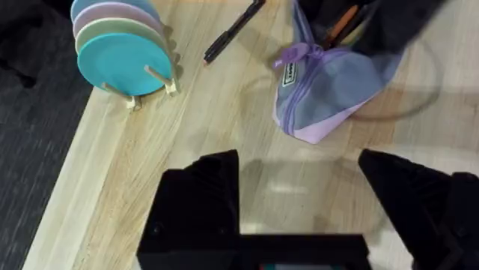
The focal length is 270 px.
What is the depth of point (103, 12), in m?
0.322
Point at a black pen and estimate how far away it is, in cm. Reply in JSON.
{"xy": [227, 37], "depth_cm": 40.1}
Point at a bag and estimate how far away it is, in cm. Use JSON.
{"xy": [334, 78], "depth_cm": 26.9}
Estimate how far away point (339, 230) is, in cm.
31.5
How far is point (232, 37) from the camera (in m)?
0.403
